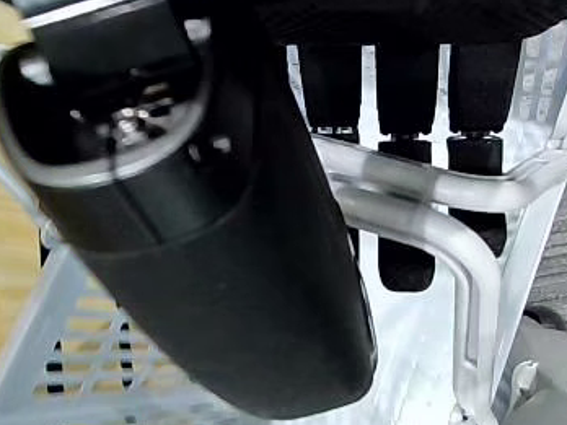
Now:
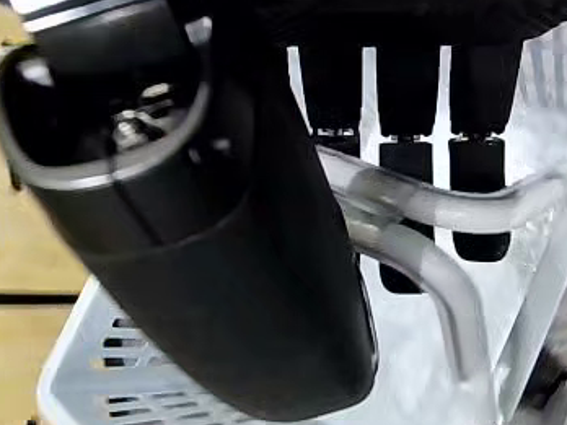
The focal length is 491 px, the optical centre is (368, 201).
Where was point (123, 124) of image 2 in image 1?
on the gripper
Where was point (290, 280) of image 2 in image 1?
on the gripper
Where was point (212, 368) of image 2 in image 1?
on the gripper
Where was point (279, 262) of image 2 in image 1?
on the gripper
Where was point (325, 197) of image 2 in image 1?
on the gripper
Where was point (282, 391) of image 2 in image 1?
on the gripper
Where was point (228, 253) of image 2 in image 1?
on the gripper
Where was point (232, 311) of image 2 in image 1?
on the gripper
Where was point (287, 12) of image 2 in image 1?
on the gripper
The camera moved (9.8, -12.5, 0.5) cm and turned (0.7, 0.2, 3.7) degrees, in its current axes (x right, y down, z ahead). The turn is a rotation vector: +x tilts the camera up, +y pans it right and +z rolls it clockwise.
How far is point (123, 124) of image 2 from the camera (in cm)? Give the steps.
Match in image 1: it moves with the camera, so can't triangulate
Depth by eye ≈ 5.6 cm
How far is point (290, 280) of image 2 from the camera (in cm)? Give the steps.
Match in image 1: it moves with the camera, so can't triangulate
Depth by eye ≈ 7.0 cm
